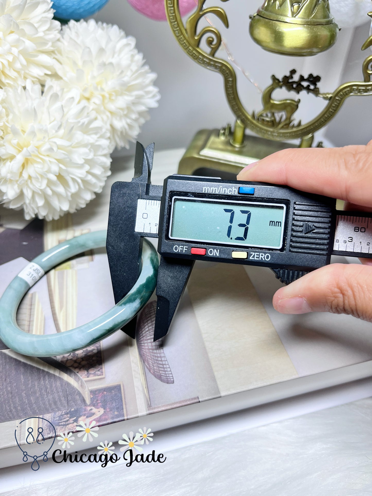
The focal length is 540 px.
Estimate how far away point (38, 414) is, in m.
0.194
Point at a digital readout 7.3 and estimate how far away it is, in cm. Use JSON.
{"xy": [227, 222], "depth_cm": 19.9}
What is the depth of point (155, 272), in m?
0.214
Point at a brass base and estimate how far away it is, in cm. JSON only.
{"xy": [224, 153], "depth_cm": 27.2}
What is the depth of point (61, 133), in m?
0.226
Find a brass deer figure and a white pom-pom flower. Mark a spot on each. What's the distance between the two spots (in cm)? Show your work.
Brass deer figure: at (277, 106), depth ≈ 25.8 cm
White pom-pom flower: at (108, 77), depth ≈ 25.0 cm
Difference across the image ≈ 8.0 cm
Depth difference = 25.8 − 25.0 = 0.8 cm
Total distance = √(difference across the image² + depth difference²) = √(8.0² + 0.8²) = 8.0 cm
